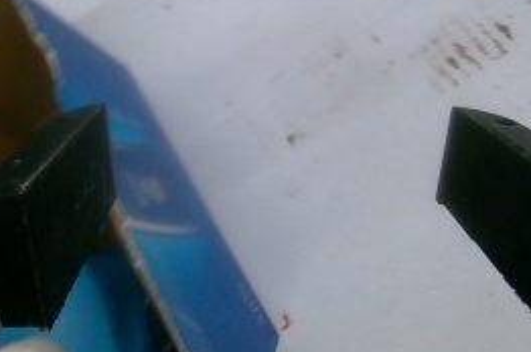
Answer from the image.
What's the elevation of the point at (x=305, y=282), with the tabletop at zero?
0.000 m
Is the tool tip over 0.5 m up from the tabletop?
no
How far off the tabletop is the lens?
0.343 m
